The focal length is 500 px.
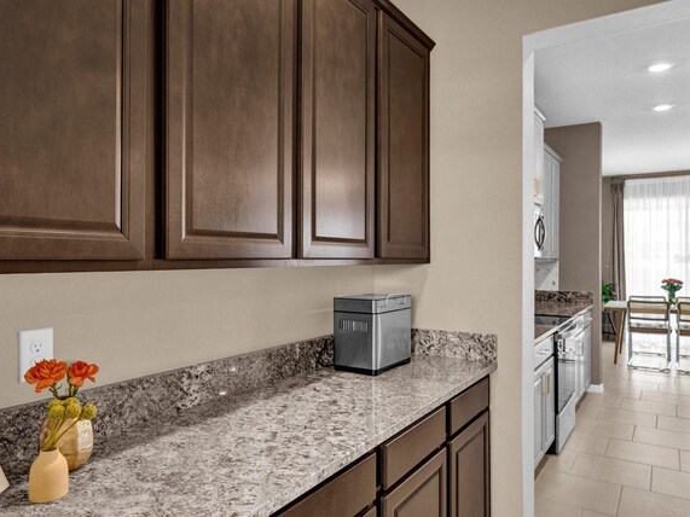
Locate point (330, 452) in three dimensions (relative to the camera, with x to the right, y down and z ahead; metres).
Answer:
(-0.04, 0.47, 1.20)

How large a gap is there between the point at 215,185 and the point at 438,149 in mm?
1358

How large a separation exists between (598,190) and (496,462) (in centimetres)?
396

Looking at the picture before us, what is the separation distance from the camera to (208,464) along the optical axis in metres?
1.12

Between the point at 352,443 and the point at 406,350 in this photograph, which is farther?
the point at 406,350

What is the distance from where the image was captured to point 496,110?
2.17 metres

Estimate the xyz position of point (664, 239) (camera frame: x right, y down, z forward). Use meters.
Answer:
(5.34, -0.31, 8.44)

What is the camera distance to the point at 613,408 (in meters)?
4.51

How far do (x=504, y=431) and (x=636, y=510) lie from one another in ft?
3.97

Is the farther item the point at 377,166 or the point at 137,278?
the point at 377,166

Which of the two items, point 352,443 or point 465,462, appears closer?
point 352,443

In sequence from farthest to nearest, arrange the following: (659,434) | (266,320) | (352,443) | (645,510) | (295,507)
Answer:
(659,434) > (645,510) > (266,320) > (352,443) > (295,507)

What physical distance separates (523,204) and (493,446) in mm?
1058

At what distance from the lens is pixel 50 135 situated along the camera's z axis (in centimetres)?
90

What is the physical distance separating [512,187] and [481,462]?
117 centimetres

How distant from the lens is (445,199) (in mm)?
2302

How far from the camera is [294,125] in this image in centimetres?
152

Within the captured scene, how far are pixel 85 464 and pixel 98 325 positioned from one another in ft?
1.15

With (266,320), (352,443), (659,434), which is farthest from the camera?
(659,434)

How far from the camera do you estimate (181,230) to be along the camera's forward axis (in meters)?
1.14

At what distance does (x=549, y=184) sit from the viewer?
4.79 metres

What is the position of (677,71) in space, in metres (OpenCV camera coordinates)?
(2.53, -1.42, 3.84)

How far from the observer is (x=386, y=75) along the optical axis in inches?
78.4
